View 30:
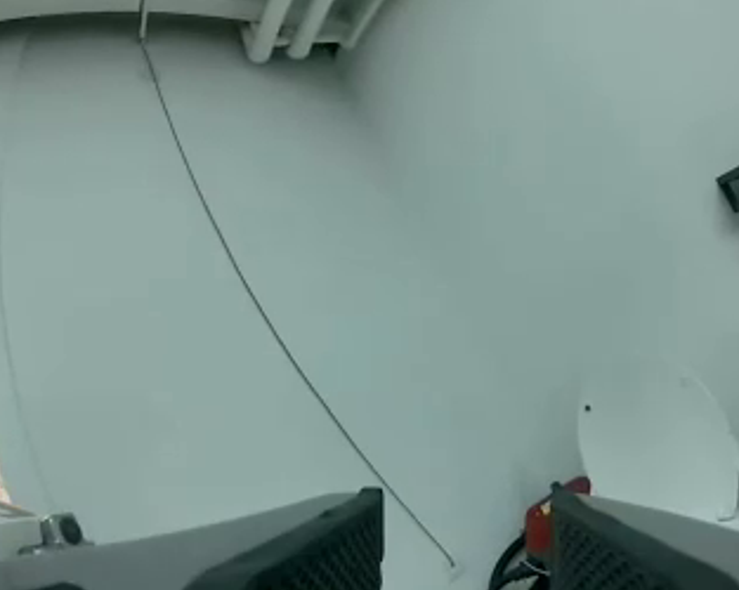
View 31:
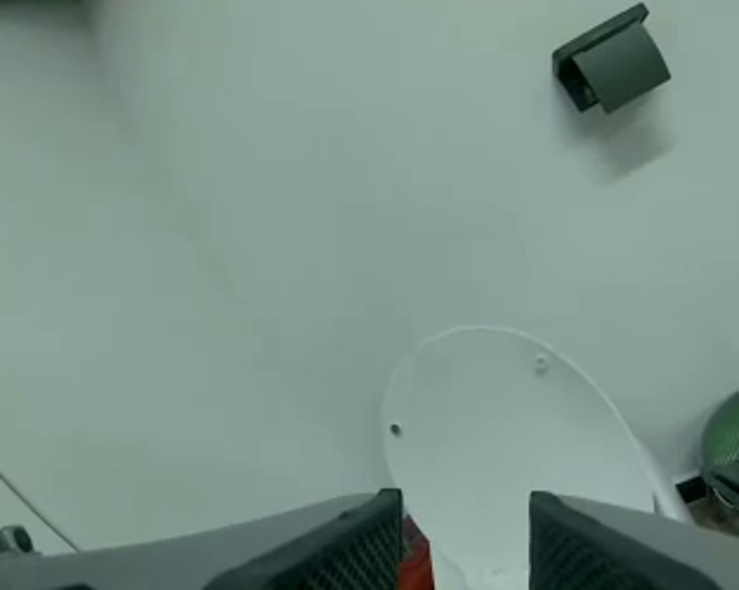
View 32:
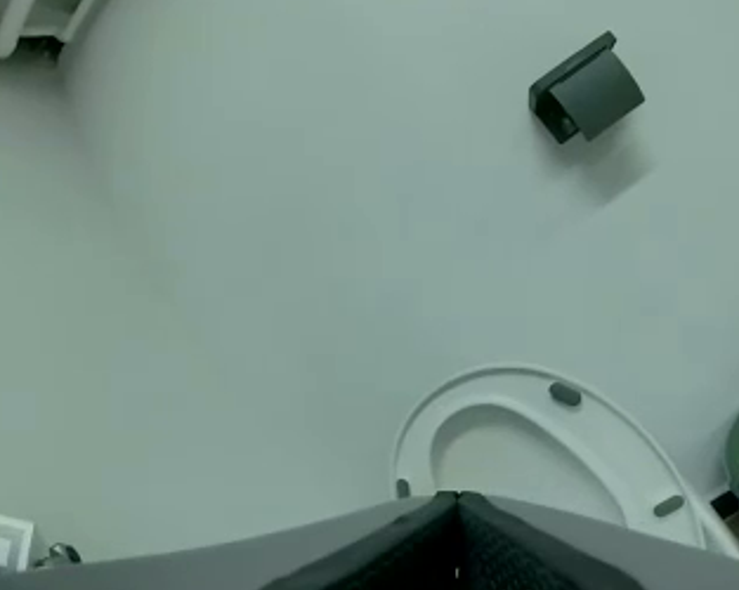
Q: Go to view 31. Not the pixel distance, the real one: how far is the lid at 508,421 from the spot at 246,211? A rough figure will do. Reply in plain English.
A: 848 millimetres
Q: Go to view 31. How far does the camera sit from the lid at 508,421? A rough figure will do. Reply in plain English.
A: Around 445 millimetres.
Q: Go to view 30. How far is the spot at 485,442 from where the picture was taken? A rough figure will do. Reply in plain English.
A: Roughly 1224 millimetres.
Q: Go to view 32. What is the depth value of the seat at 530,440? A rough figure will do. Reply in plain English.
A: 394 millimetres from the camera.
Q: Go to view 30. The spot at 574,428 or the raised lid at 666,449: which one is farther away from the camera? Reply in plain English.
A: The spot at 574,428 is further away.
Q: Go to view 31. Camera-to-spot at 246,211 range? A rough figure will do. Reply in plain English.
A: About 978 millimetres.
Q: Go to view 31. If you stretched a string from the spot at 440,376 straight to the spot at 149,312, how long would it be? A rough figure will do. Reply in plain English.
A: Looks like 814 millimetres.
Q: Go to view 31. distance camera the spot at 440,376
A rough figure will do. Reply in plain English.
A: It's 488 millimetres away.
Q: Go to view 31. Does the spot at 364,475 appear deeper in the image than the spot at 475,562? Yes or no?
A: yes
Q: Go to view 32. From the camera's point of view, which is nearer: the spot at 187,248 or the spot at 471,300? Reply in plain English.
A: The spot at 471,300 is in front.
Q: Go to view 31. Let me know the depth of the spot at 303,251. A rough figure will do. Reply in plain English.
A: Roughly 926 millimetres.
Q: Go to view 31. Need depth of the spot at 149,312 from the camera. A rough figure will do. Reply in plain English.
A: Somewhere near 922 millimetres.
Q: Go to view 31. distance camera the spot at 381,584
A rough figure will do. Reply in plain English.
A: It's 94 millimetres away.
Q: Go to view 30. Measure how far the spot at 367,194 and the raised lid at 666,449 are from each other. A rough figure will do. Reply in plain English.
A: Roughly 1428 millimetres in a straight line.
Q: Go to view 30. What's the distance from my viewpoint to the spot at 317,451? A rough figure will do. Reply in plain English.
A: Roughly 1000 millimetres.
